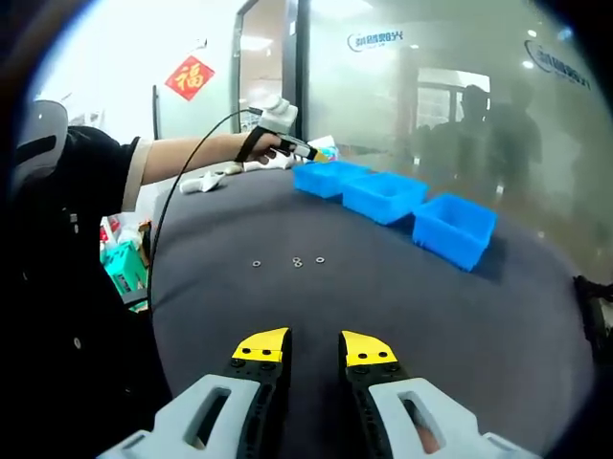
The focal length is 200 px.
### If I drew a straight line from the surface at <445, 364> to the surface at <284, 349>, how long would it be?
14.0 cm

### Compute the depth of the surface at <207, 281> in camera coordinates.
21.0 cm

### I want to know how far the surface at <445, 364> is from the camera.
11.8 cm

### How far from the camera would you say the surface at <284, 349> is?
8.4 cm

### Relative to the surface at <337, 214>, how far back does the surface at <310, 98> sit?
41.4 cm

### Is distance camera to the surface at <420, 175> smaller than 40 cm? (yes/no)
no

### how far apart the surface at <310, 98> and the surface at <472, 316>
97.6 cm

